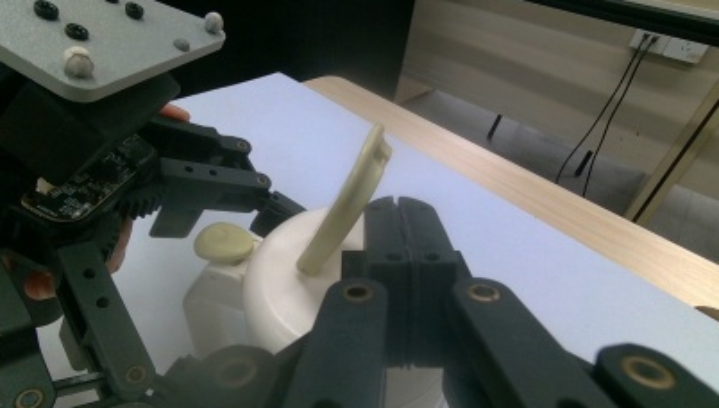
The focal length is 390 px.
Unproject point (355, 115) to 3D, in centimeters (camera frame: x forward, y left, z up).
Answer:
(46.6, 0.5, 10.6)

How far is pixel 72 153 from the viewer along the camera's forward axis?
0.344 ft

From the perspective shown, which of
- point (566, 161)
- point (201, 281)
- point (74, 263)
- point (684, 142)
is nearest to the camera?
point (74, 263)

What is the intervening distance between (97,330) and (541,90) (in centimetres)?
148.5

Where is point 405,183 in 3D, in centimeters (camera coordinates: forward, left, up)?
(37.0, -4.3, 1.9)

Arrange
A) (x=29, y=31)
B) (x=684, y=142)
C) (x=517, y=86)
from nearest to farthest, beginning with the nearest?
(x=29, y=31) → (x=684, y=142) → (x=517, y=86)

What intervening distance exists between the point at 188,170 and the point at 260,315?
7.5 cm

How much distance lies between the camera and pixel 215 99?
476 mm

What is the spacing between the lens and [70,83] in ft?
0.29

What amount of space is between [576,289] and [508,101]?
4.261 feet

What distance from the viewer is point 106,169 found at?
13.3cm

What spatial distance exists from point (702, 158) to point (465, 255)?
127.6 cm

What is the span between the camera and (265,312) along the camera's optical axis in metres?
0.12

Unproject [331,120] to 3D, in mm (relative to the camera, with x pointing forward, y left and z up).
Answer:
(451, 32, 96)

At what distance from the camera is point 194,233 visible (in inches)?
11.73

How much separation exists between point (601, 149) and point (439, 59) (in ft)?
2.23

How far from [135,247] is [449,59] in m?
1.46

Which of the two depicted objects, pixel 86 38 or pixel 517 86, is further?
pixel 517 86

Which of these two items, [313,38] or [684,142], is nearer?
[313,38]

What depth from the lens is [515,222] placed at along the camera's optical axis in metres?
0.34

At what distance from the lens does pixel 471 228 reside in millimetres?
328

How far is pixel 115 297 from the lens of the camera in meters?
0.12

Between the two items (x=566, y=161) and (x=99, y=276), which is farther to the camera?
(x=566, y=161)
